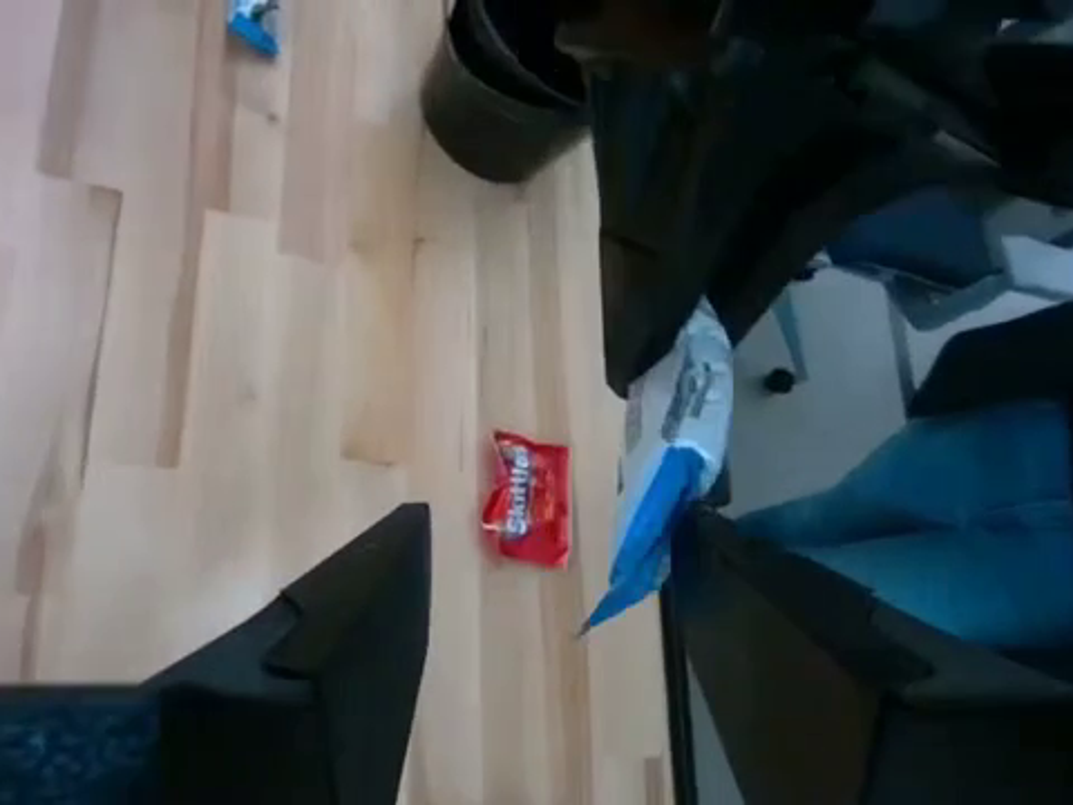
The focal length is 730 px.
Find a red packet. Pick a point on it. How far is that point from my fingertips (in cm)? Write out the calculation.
Where the fingertips would meet: at (556, 535), depth ≈ 11.0 cm
Red packet: at (530, 499), depth ≈ 46.1 cm
Forward = object depth - fingertip depth = 46.1 - 11.0 = 35.1 cm
Right of the fingertips ≈ 1.6 cm
Down from the fingertips ≈ 3.8 cm
Total distance = sqrt(forward^2 + right^2 + down^2) = sqrt(35.1^2 + 1.6^2 + 3.8^2) = 35.3 cm
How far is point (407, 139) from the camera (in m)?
0.501
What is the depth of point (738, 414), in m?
1.766
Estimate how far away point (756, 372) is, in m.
1.833
